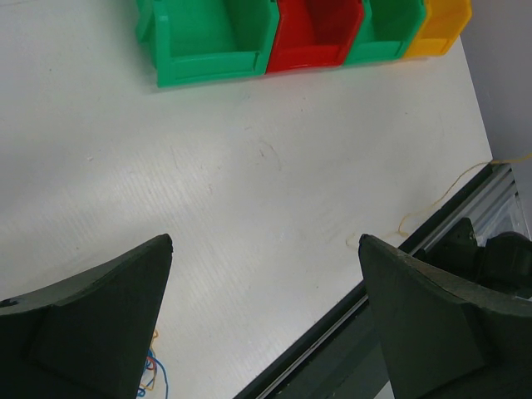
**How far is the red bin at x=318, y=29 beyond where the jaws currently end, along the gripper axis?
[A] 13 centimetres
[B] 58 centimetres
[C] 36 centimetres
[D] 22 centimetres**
[C]

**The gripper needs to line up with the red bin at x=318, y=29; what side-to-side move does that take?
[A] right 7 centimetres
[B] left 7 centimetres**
[A]

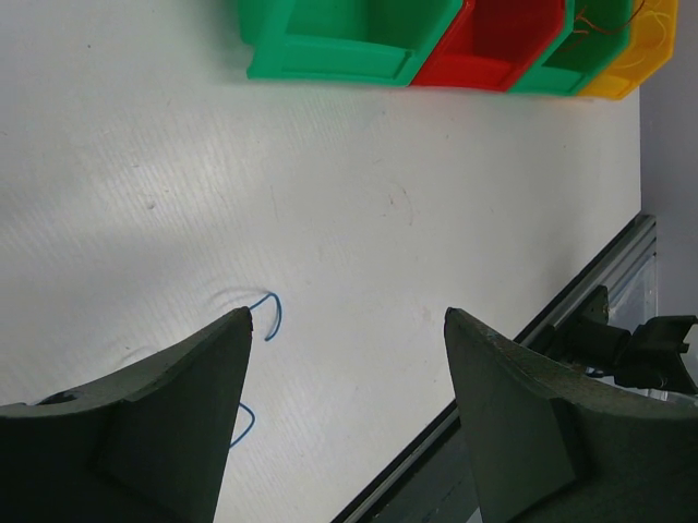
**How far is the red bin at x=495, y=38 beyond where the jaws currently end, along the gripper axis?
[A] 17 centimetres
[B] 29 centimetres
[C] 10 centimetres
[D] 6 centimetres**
[B]

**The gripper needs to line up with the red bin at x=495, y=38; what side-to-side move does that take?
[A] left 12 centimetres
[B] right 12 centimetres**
[B]

